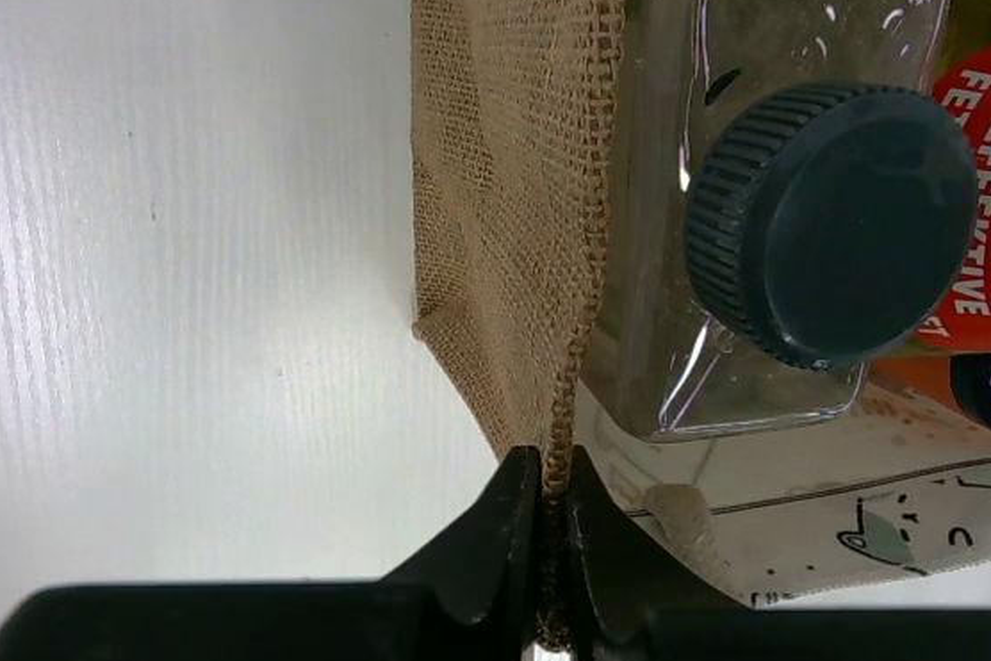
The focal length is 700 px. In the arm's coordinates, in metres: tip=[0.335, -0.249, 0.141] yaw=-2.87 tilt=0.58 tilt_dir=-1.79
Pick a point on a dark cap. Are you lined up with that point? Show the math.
Dark cap: at (833, 204)
Spot straight below the gripper: (523, 424)
Offset right in the image ≈ 0.017 m
Offset up in the image ≈ 0.062 m
Image right, in the arm's axes = (cos(yaw), sin(yaw)) = (cos(-2.87), sin(-2.87)) = (-0.963, -0.268)
Image up, in the arm's axes = (-sin(yaw), cos(yaw)) = (0.268, -0.963)
Move = offset right · image right + offset up · image up = 0.017 · (-0.963, -0.268) + 0.062 · (0.268, -0.963) = (0.000, -0.064) m
New position = tip + move = (0.335, -0.249) + (0.000, -0.064) = (0.335, -0.313) m
Length of the move = √(0.000² + (-0.064)²) = 0.064 m
Lined up (within 0.02 m)? 0.064 ≥ 0.02, so no
